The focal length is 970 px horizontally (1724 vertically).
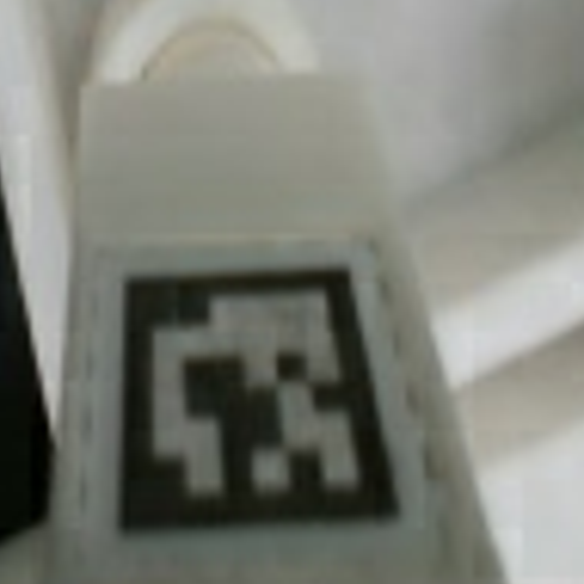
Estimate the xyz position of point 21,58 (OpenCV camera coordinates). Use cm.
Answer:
(-3.5, -1.7, 12.1)

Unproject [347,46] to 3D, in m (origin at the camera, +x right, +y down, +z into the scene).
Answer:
(0.009, -0.022, 0.156)

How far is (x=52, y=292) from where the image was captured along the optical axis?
0.127 meters

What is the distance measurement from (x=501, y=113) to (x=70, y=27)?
7.0 centimetres

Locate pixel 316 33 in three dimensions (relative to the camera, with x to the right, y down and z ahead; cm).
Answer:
(0.4, -2.3, 15.5)

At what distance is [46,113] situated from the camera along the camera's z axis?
0.411ft

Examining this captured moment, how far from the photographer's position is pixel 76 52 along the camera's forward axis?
14.8 centimetres

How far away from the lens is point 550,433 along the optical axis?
0.472ft

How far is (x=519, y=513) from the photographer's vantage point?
146 millimetres

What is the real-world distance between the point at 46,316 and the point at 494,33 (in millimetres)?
77

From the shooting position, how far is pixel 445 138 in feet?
0.531

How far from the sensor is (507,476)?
0.474 ft

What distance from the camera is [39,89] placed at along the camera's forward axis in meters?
0.125

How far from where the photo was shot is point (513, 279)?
14.3cm
